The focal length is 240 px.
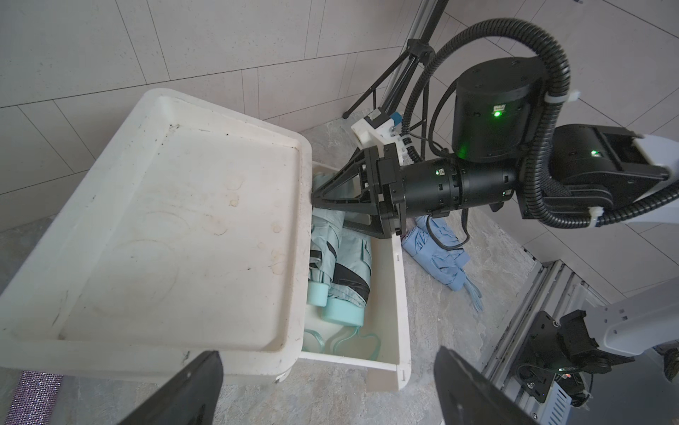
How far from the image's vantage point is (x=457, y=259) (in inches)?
22.45

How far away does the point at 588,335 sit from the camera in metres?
0.416

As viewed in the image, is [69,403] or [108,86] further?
[108,86]

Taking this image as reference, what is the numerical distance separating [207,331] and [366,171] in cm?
20.4

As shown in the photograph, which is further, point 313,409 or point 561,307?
point 561,307

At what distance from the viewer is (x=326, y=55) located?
60.4 cm

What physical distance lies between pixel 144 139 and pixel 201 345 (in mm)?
204

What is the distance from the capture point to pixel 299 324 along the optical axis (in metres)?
0.206

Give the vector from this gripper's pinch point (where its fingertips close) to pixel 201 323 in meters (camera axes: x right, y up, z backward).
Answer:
(-0.106, -0.028, -0.101)

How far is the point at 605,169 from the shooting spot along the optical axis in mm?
191

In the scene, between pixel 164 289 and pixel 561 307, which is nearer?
pixel 164 289

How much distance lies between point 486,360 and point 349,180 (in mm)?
482

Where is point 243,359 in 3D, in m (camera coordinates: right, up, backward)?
(-0.065, -0.097, -0.180)

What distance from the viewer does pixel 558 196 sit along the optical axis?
203 millimetres

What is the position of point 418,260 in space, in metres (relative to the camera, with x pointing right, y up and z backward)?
(0.211, -0.084, -0.567)

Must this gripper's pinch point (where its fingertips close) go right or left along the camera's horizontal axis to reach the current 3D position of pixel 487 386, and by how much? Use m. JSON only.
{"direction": "right", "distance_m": 0.046}

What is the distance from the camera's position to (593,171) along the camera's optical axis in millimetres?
193

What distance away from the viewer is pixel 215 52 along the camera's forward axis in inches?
17.46

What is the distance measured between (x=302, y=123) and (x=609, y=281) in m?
0.935

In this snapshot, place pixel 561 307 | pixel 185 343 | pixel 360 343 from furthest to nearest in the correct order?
pixel 561 307 → pixel 360 343 → pixel 185 343

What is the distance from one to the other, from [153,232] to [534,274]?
86.0 cm

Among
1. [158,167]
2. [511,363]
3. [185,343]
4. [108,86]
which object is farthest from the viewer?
[511,363]

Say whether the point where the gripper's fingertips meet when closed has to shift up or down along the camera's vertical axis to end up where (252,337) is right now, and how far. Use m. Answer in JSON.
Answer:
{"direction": "down", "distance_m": 0.040}

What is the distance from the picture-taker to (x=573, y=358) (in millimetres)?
435

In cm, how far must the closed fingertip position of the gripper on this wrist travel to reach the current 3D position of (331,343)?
21.9

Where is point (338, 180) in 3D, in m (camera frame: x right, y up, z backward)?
(0.010, 0.047, -0.279)

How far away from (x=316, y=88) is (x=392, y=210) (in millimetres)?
541
